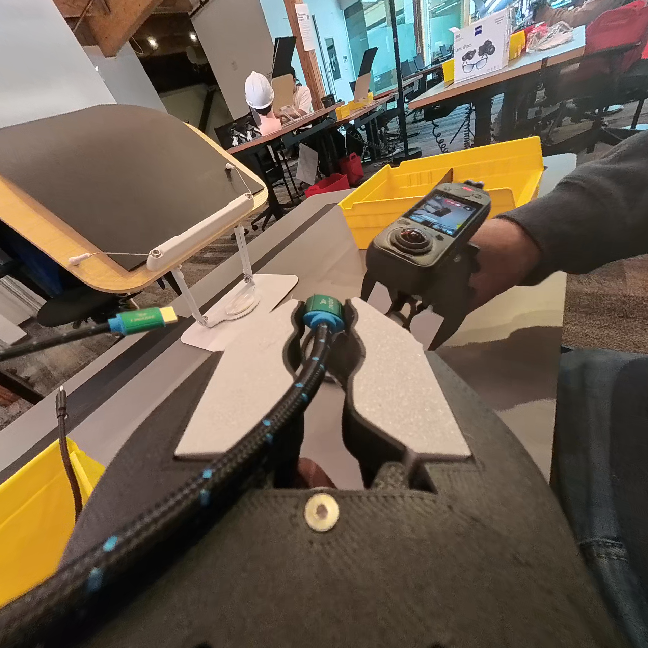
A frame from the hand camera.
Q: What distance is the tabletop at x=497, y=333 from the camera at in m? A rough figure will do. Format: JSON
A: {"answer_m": 0.3}
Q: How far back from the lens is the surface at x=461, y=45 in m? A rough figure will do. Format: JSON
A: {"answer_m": 1.5}
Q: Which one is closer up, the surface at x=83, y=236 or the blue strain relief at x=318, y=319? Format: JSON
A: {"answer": "blue strain relief at x=318, y=319"}
